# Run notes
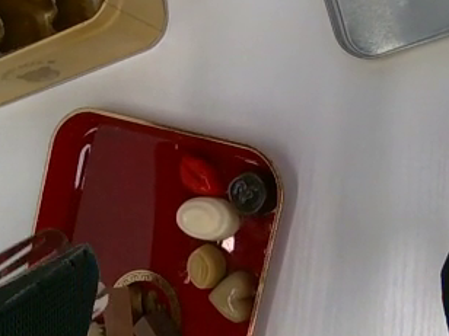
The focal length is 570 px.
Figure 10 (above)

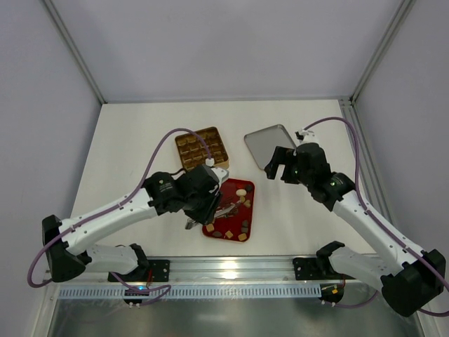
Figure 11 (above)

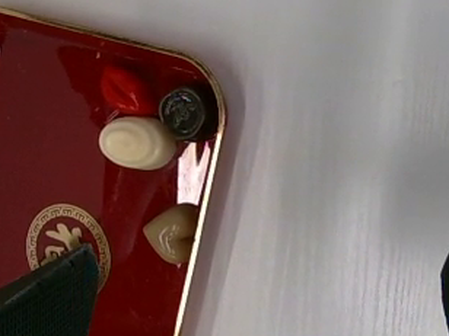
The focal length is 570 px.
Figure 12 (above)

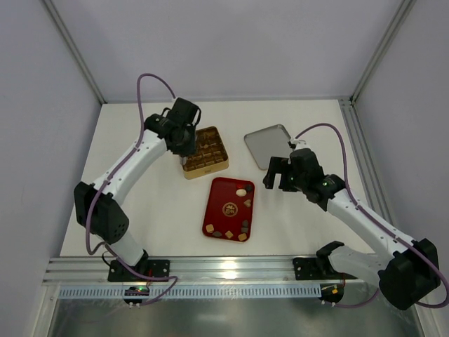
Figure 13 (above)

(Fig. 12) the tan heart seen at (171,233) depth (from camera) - 0.277 m
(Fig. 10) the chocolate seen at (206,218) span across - 0.025 m
